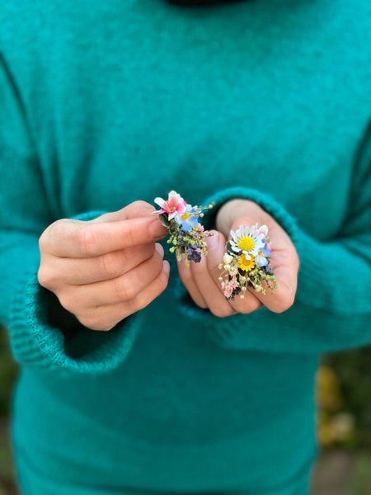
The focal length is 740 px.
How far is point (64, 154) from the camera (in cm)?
63.0
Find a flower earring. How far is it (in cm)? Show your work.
Pixel: (247, 262)
Edges: (240, 296), (256, 223)
Size in the image = √((256 − 240)² + (296 − 223)²) = 75 px
Real size ≈ 5.0 cm
Distance = focal length × real size / size in the image = 740 × 5.0 / 75 = 49.3 cm
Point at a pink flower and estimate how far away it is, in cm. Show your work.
Pixel: (171, 205)
Edges: (157, 204), (186, 204)
Size in the image = 186 − 157 = 29 px
Real size ≈ 2.0 cm
Distance = focal length × real size / size in the image = 740 × 2.0 / 29 = 51.0 cm
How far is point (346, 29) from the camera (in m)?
0.637
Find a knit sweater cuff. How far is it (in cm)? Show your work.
Pixel: (53, 337)
Edges: (11, 304), (122, 360)
Size in the image = √((122 − 11)² + (360 − 304)²) = 124 px
Real size ≈ 9.3 cm
Distance = focal length × real size / size in the image = 740 × 9.3 / 124 = 55.5 cm
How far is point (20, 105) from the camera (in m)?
0.623
